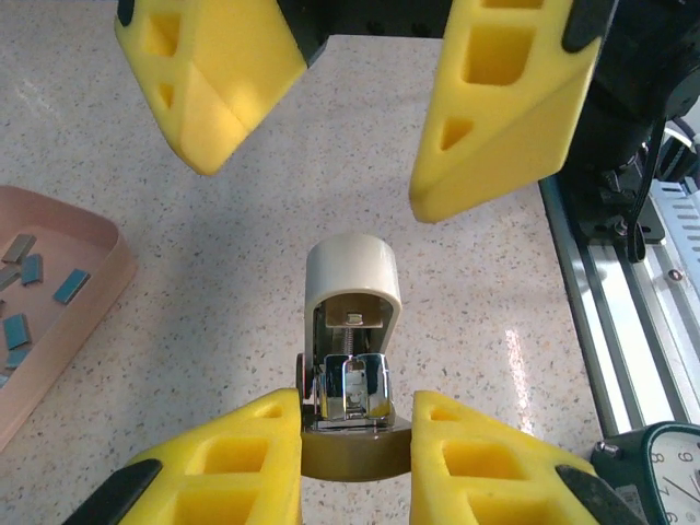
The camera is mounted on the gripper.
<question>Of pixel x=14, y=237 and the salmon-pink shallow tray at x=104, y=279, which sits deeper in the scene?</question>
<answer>Pixel x=14, y=237</answer>
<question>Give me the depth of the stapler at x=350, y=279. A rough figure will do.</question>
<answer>9 cm</answer>
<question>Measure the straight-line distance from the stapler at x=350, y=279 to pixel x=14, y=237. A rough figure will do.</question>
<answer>38 cm</answer>
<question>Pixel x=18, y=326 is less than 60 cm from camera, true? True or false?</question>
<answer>True</answer>
